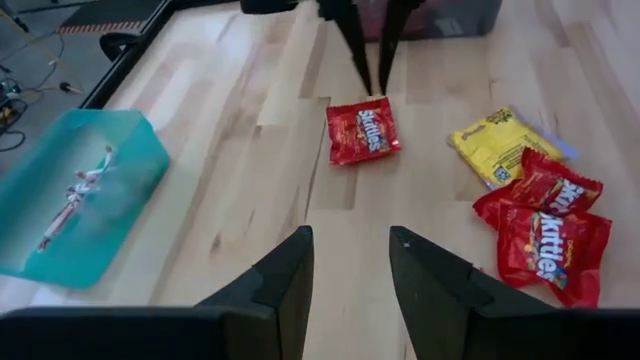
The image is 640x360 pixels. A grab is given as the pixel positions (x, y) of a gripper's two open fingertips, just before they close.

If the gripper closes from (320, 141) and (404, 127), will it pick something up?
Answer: Yes

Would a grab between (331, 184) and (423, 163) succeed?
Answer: No

